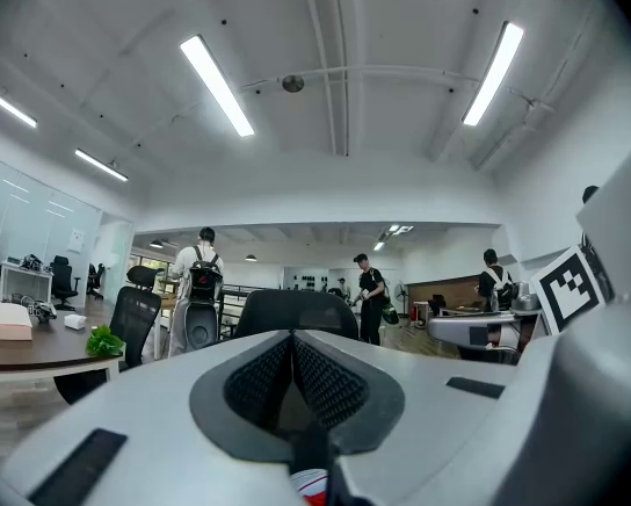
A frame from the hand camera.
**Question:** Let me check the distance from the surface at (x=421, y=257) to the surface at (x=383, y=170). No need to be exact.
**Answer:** 373 centimeters

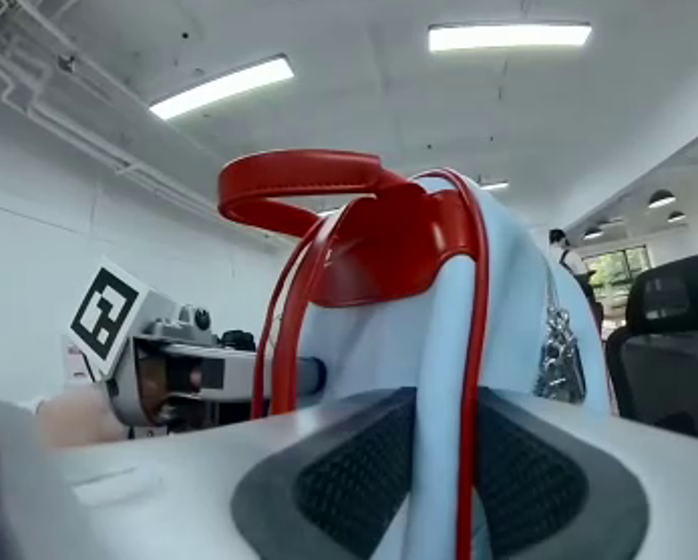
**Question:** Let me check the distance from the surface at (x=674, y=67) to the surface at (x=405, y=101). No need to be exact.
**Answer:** 317 centimeters

